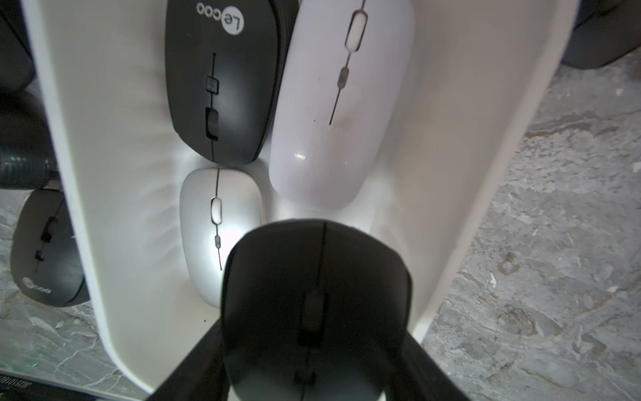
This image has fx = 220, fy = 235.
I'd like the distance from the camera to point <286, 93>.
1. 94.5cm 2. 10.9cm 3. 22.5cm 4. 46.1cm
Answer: 2
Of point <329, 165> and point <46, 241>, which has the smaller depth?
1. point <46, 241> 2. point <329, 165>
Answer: 2
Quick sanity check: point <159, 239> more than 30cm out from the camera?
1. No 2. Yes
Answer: 1
